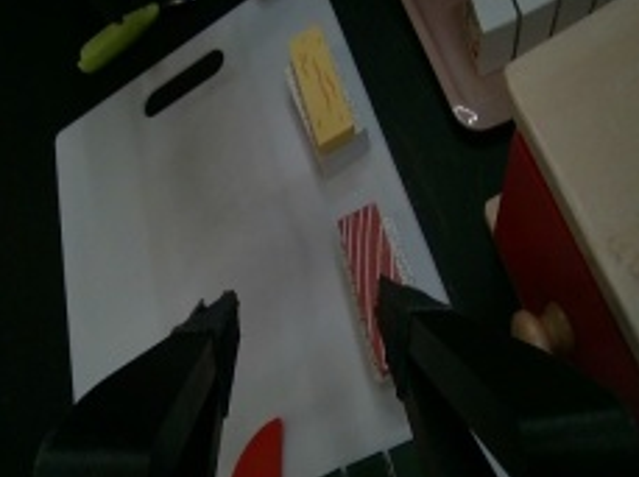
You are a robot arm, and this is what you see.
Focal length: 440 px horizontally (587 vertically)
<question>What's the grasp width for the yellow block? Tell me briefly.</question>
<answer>Approximately 2.5 cm.</answer>
